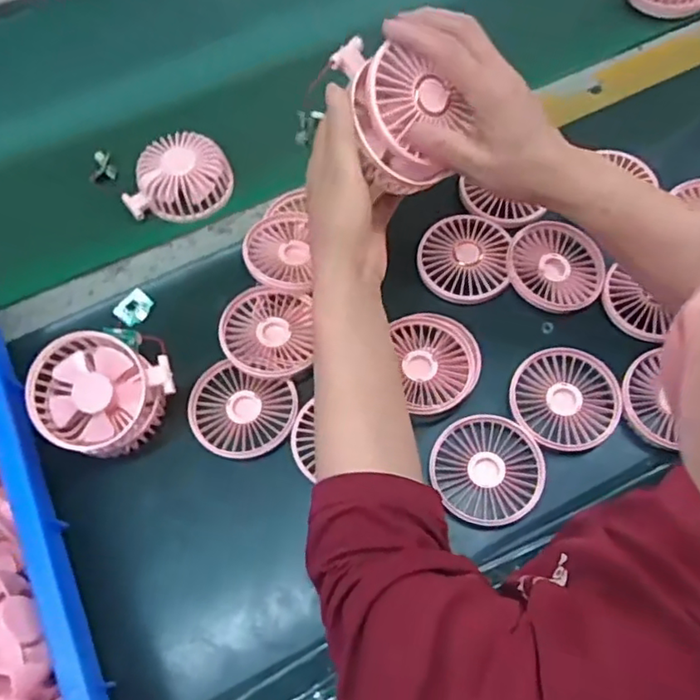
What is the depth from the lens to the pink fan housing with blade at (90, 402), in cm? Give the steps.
Edge pixels: (24, 393), (175, 393)
Physical span parallel to the image plane ≈ 12.0 cm
Span in the image = 175 − 24 = 151 px
Focal length ≈ 590 px
Distance = focal length × physical span / span in the image = 590 × 12.0 / 151 = 46.9 cm
